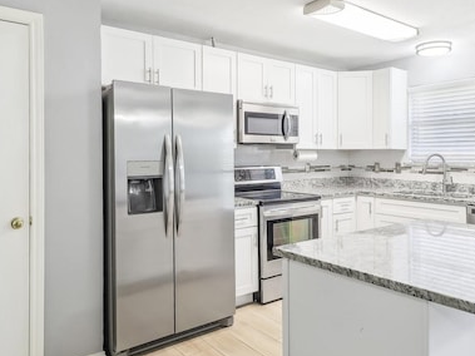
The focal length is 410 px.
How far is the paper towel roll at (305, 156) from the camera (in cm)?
450.4
